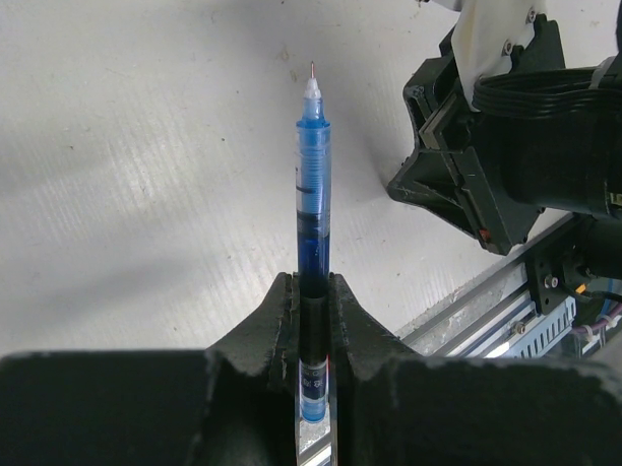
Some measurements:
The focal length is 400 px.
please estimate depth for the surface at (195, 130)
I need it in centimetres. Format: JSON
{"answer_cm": 20.8}
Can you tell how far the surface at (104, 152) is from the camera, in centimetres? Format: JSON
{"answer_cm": 18.8}
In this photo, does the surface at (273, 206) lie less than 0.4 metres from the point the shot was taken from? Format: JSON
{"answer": true}
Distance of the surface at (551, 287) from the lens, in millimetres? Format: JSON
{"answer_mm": 379}
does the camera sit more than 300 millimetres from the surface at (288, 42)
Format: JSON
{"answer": false}
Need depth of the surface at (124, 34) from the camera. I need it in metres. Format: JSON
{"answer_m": 0.187}
